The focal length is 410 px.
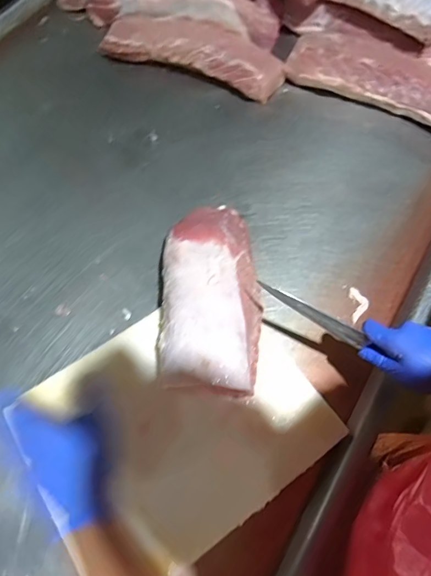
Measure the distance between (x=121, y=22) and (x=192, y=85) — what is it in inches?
7.92

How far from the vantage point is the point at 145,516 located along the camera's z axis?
1.654 ft

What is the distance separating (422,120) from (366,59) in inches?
6.49

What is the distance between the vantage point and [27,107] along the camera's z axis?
920 millimetres

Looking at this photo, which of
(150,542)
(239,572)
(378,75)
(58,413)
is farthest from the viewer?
(378,75)

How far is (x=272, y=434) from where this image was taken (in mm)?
555

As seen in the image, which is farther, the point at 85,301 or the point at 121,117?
the point at 121,117

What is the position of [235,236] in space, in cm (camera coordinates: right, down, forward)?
(3.0, -7.9, 62.6)

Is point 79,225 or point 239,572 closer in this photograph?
point 239,572

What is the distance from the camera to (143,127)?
84.0 centimetres

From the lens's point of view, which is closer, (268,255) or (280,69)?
(268,255)

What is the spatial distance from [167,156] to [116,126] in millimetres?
143

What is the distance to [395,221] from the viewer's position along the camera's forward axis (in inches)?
28.91

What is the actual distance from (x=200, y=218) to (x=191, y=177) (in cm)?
16.5

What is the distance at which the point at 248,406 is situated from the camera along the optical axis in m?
0.57

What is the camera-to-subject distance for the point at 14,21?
970 mm

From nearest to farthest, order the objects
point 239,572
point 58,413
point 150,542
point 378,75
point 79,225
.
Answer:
1. point 150,542
2. point 58,413
3. point 239,572
4. point 79,225
5. point 378,75

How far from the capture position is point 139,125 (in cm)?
84.4

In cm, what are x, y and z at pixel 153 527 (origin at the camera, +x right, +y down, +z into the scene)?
(-7.6, 29.3, 50.0)

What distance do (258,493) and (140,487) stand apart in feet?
0.49

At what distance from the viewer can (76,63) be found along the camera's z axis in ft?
3.13

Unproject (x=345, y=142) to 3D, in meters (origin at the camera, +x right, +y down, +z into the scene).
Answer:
(0.255, -0.286, 0.805)

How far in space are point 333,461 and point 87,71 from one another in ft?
3.12
